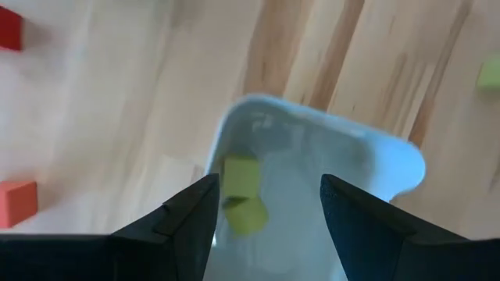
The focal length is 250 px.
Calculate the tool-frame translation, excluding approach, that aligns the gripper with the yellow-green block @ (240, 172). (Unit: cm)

The sideways and vertical offset from the gripper's axis to the yellow-green block @ (240, 172) is 2.0 cm to the left and 3.9 cm down.

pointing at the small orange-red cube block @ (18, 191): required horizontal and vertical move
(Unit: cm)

Pointing the fingers straight at the small orange-red cube block @ (18, 191) calls for a shift of 20.2 cm to the left and 5.3 cm down.

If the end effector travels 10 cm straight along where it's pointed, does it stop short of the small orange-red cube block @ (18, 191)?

nope

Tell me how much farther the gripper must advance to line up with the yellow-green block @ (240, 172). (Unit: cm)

The fingertips would come level with the yellow-green block @ (240, 172) after a forward move of 9.1 cm.

